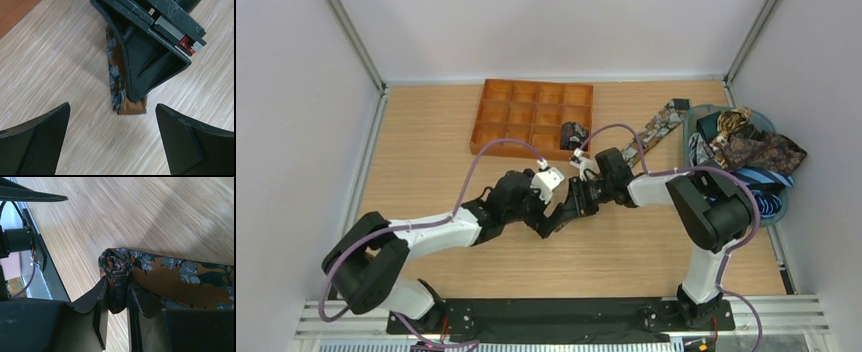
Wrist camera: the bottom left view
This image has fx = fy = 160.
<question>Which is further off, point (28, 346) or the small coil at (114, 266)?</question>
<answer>the small coil at (114, 266)</answer>
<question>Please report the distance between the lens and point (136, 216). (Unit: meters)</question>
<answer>about 0.135 m</answer>
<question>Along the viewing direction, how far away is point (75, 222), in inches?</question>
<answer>about 9.1 in</answer>
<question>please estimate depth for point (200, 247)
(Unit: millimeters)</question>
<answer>about 98 mm</answer>
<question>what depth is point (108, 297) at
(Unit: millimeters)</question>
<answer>about 97 mm</answer>
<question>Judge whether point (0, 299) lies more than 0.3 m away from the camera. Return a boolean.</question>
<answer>false</answer>
